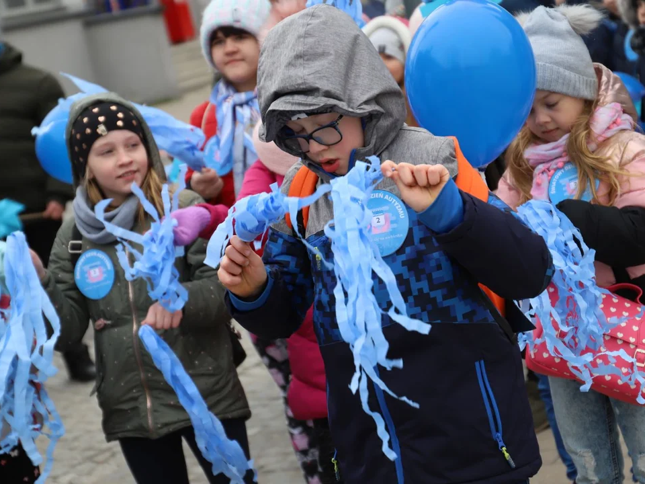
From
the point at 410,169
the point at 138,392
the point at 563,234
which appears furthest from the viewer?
the point at 138,392

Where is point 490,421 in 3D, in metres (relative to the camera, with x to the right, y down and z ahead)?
(0.41, 0.43, 2.45)

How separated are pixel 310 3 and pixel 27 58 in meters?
11.7

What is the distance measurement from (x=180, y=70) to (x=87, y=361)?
1167 centimetres

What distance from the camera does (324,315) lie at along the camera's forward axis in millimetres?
2566

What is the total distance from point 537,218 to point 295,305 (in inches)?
28.7

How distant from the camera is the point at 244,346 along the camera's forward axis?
6524 mm

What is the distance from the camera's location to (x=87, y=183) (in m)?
3.70

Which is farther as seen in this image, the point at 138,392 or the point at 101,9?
the point at 101,9

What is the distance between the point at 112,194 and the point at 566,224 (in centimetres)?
170

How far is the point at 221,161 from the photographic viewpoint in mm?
4227

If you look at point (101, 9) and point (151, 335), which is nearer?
point (151, 335)

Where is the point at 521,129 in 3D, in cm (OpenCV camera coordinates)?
(64, -36, 325)

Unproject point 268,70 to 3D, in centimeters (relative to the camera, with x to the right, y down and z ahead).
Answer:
(-13, -41, 246)

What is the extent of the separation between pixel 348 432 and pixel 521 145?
1316 mm

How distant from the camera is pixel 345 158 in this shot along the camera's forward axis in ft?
8.10

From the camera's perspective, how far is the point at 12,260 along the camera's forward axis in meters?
3.47

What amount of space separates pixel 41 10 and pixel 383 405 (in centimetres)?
1334

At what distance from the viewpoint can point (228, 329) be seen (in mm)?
3777

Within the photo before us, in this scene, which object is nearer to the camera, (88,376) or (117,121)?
(117,121)

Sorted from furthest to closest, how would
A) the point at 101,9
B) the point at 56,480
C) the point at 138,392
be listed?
the point at 101,9, the point at 56,480, the point at 138,392

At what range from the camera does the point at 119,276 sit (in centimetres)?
356

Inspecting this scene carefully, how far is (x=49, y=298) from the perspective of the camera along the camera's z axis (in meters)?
3.50
